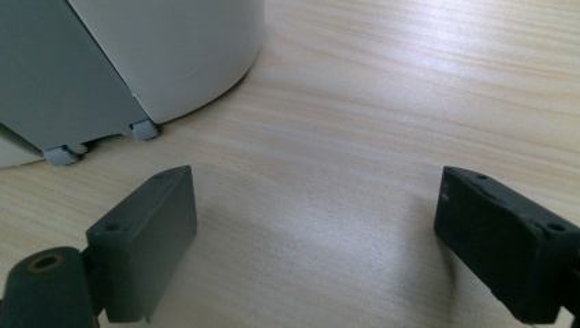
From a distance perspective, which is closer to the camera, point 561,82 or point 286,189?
point 286,189

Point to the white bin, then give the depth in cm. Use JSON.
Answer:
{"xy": [137, 62], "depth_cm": 8.3}

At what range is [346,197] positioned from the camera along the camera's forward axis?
0.111 meters

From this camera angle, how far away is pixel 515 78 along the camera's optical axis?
0.136 meters

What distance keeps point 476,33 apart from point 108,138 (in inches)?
7.15

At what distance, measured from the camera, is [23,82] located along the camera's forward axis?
0.079 metres

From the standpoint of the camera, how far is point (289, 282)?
3.86 inches

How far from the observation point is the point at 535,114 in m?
0.127

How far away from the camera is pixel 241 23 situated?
3.87 inches

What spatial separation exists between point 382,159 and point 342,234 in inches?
1.38

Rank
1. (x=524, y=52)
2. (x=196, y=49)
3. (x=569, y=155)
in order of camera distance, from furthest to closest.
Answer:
(x=524, y=52) → (x=569, y=155) → (x=196, y=49)

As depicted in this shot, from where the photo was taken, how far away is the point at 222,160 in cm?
11.9

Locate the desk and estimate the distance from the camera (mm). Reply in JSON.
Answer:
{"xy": [409, 88], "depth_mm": 134}

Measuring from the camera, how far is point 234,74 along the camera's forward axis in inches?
4.62

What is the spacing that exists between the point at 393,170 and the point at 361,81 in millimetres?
46

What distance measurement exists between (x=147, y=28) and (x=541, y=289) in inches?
4.29

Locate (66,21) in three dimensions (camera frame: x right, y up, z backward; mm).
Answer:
(-53, 34, -70)

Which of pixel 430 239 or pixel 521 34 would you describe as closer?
pixel 430 239

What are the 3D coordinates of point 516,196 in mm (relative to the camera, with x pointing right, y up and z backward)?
(55, -8, -71)
